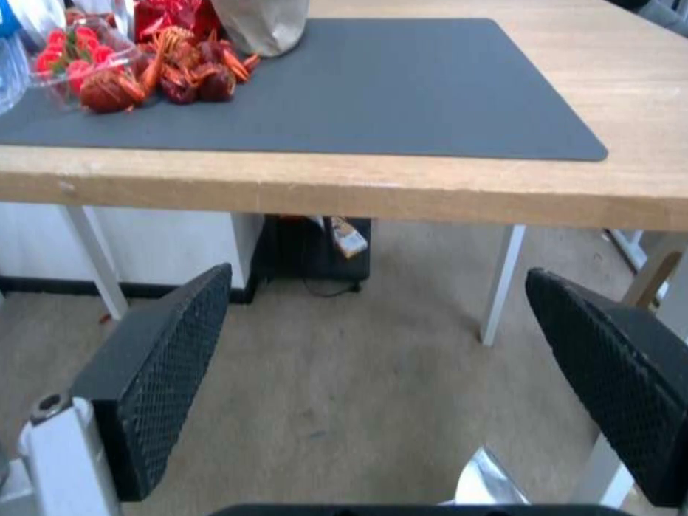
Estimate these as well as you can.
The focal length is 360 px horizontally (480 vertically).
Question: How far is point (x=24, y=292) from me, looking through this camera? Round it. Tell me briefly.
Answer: Estimated at 126 cm.

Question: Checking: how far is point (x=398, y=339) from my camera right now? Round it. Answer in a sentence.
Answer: The camera is 113 cm from point (x=398, y=339).

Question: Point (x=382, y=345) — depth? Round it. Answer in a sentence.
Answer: It's about 112 cm away.

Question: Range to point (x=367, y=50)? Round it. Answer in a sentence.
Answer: It's roughly 48 cm from the lens.

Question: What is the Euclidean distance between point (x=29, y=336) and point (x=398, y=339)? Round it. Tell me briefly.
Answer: Roughly 118 cm in a straight line.

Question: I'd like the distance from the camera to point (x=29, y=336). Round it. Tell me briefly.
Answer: About 114 cm.

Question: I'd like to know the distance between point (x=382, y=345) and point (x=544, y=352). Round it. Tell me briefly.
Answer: Around 50 cm, point to point.

